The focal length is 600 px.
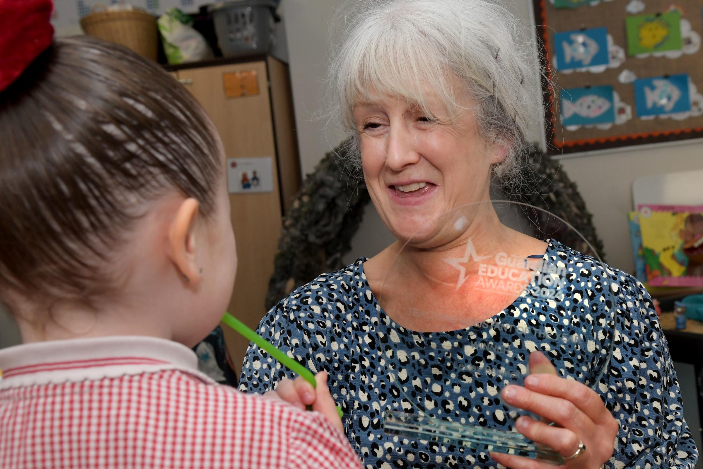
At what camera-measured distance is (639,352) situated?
40.0 inches

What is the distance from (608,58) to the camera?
3119 millimetres

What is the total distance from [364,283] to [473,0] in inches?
22.1

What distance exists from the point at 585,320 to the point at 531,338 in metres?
0.08

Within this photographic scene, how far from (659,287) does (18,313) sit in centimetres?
244

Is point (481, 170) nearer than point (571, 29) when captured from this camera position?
Yes

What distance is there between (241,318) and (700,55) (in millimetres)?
2756

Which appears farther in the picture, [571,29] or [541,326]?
[571,29]

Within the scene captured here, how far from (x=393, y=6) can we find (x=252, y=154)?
2253 mm

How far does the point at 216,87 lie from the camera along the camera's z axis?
129 inches

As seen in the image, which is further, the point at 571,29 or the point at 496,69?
the point at 571,29

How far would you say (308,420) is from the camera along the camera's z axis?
575 mm

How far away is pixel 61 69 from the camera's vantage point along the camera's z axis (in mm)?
550

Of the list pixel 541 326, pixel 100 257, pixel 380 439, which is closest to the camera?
pixel 100 257

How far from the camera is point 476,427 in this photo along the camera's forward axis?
2.55 feet

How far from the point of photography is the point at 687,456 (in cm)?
102

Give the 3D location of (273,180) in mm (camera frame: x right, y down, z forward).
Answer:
(-425, -293, 3291)

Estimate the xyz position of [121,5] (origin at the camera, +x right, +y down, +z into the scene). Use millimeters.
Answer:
(-1257, -1249, 3299)

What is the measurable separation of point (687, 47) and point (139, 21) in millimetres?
2867

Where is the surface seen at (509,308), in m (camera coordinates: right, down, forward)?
(0.21, 0.10, 0.80)

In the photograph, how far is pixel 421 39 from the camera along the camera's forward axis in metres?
1.03

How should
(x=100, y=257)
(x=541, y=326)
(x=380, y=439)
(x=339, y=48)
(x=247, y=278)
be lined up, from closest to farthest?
(x=100, y=257) → (x=541, y=326) → (x=380, y=439) → (x=339, y=48) → (x=247, y=278)

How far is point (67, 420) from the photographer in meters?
0.53
